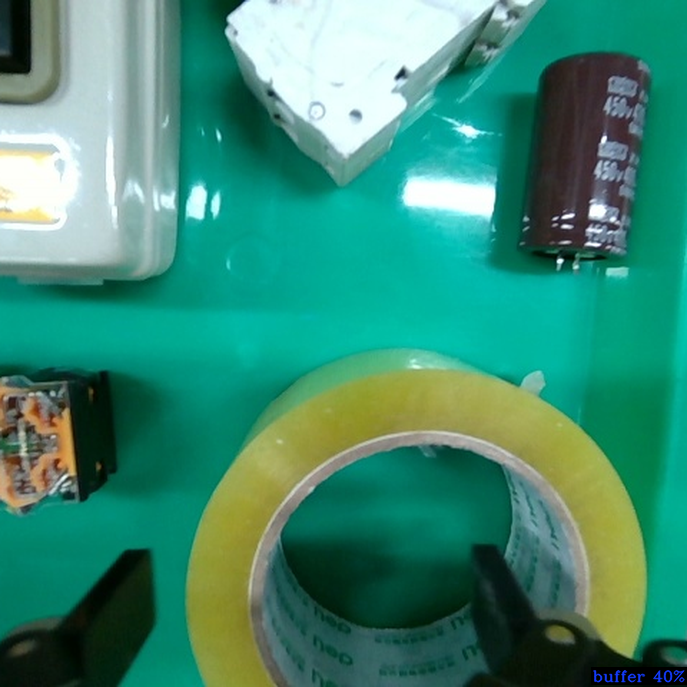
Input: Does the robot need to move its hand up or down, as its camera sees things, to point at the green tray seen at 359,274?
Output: Up.
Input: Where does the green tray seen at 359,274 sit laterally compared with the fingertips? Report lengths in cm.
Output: 1.3 centimeters to the right.
